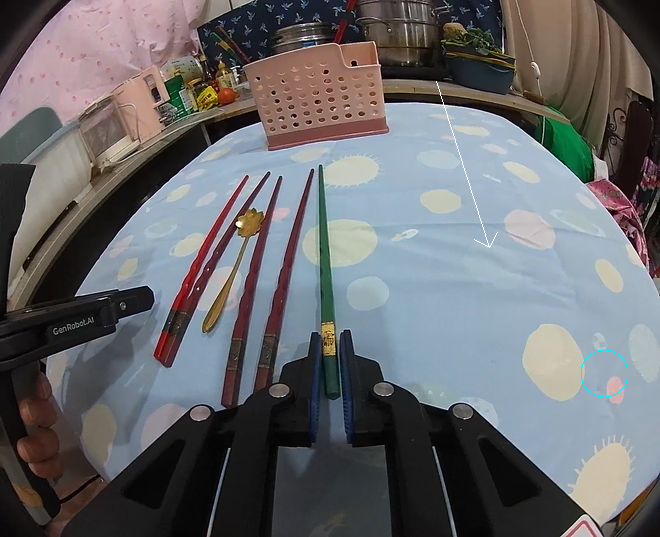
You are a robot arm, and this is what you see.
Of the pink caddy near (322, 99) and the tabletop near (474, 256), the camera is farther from the pink caddy.
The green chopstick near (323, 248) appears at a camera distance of 0.172m.
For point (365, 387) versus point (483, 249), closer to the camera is point (365, 387).
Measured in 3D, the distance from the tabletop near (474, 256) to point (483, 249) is 0.011m.
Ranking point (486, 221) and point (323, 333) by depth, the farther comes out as point (486, 221).
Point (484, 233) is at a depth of 0.159m.
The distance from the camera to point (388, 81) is 0.579m.
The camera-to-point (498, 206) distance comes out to 0.175m.
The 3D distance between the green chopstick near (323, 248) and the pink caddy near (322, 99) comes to 0.246m.
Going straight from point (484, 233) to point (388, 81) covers 0.694m.
